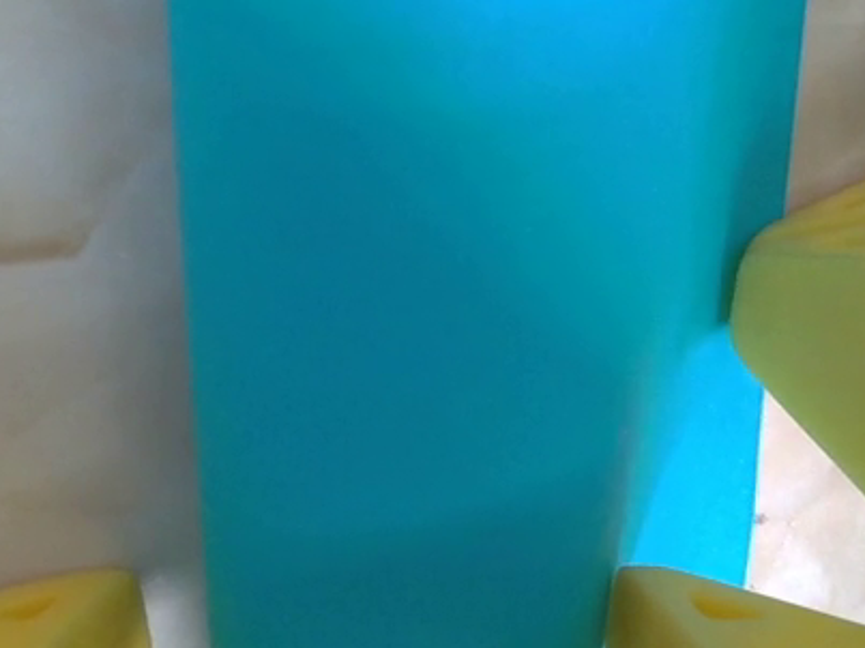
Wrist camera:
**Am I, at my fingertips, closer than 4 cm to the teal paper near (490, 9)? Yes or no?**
No.

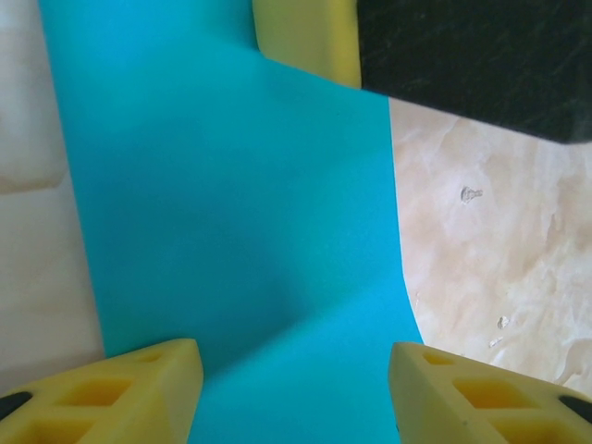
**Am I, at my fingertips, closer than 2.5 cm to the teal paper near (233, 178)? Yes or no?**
No.

